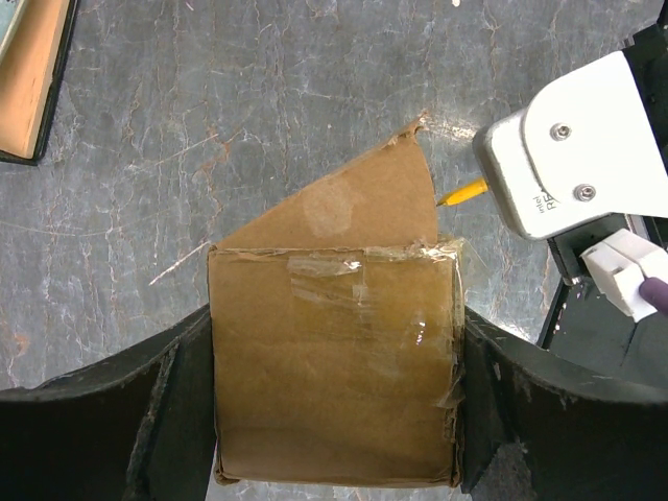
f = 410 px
How far away does pixel column 391, row 91 sit from the point where this was shot, in centimetres? A rough figure will do. Answer in JSON.
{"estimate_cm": 33}
How far does pixel column 623, row 285 sit from the tape @ column 334, row 266, in centimetres? A rough figure will do. Answer in JSON.
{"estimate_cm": 8}
Tell me: the express box @ column 334, row 356 or pixel column 1, row 192, which is nearer the camera? Answer in JSON.
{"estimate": "express box @ column 334, row 356"}
How far does the tape @ column 334, row 266 lie from the point of view of this shot, in centimetres? A rough figure will do. Answer in JSON.
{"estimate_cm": 11}
Which has more distance from the camera: pixel column 212, row 40 or pixel column 158, row 381? Answer in JSON.
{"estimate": "pixel column 212, row 40"}
Guess how far pixel column 623, row 285 is from the lens. Report lengths in centimetres. A rough figure will do. Answer in JSON.
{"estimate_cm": 11}
At what distance from the camera does pixel column 583, row 223 appear, in centimetres? A rough figure will do. Answer in JSON.
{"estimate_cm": 13}
